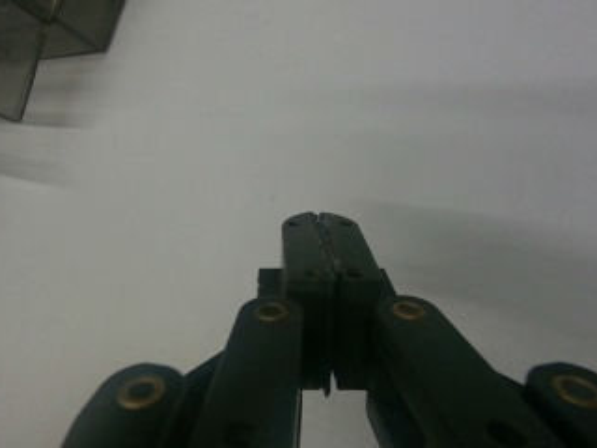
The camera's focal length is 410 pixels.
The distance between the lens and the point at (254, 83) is 19.7 cm.
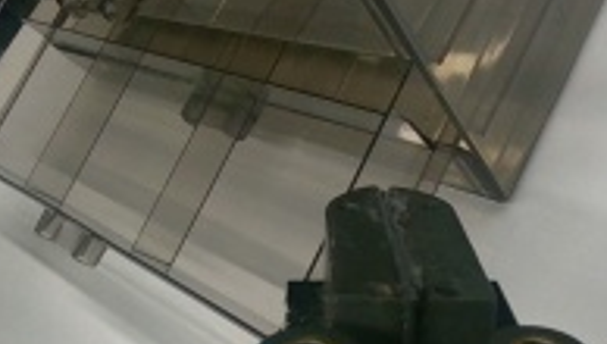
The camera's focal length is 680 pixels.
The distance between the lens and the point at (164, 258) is 27.6 cm.
